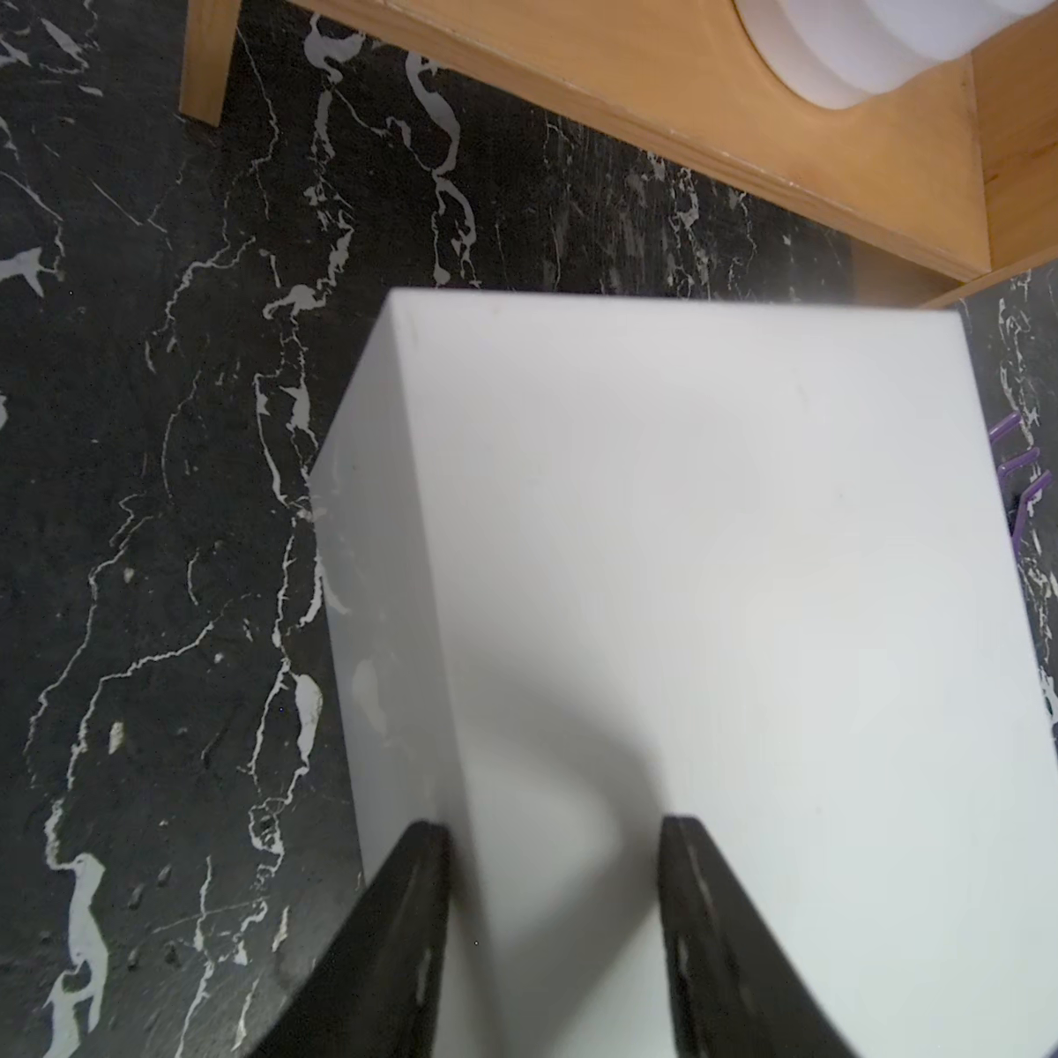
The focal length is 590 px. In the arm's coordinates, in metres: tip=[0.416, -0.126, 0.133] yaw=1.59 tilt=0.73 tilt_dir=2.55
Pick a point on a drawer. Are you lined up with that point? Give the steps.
Drawer: pixel (694, 597)
Spot straight below the gripper: (559, 852)
Error right in the picture ≈ 0.027 m
Error up in the picture ≈ 0.038 m
Picture right, in the arm's axes = (cos(yaw), sin(yaw)) = (cos(1.59), sin(1.59)) = (-0.019, 1.000)
Picture up, in the arm's axes = (-sin(yaw), cos(yaw)) = (-1.000, -0.019)
Move = error right × picture right + error up × picture up = 0.027 × (-0.019, 1.000) + 0.038 × (-1.000, -0.019) = (-0.039, 0.026) m
New position = tip + move = (0.416, -0.126) + (-0.039, 0.026) = (0.377, -0.100) m
Distance to move = √((-0.039)² + 0.026²) = 0.047 m
Lined up (within 0.02 m)? 0.047 ≥ 0.02, so no
